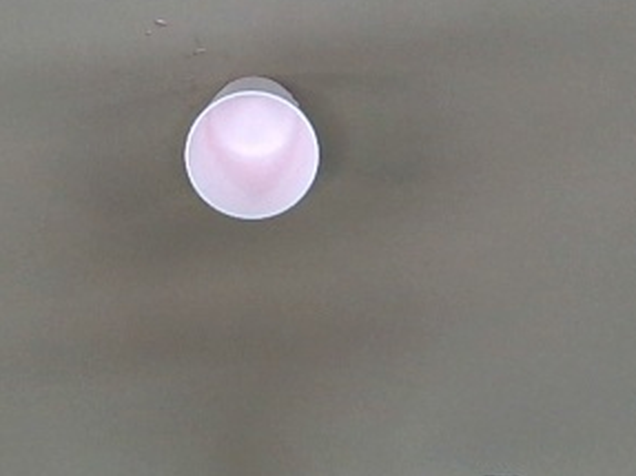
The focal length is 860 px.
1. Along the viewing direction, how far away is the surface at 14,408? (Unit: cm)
64.0 cm
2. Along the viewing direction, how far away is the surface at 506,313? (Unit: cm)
63.3 cm
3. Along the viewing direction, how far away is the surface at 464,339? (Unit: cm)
64.0 cm
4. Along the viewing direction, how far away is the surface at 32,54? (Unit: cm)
53.3 cm
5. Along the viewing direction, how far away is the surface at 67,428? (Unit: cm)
65.0 cm
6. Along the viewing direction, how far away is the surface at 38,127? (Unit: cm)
55.3 cm
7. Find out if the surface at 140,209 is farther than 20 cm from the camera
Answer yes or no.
Yes
